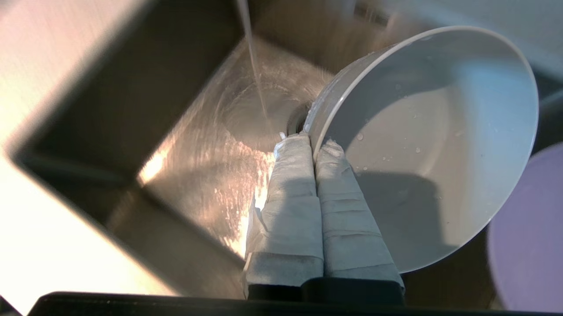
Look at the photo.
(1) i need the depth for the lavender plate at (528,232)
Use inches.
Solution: The camera is 9.8in from the lavender plate at (528,232).
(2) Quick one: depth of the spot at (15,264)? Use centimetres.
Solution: That's 28.0cm.
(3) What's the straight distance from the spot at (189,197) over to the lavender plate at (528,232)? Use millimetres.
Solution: Around 472mm.
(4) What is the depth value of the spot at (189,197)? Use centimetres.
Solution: About 51.7cm.
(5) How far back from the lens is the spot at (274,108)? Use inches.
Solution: Looks like 21.8in.
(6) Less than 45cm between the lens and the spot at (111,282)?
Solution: Yes.
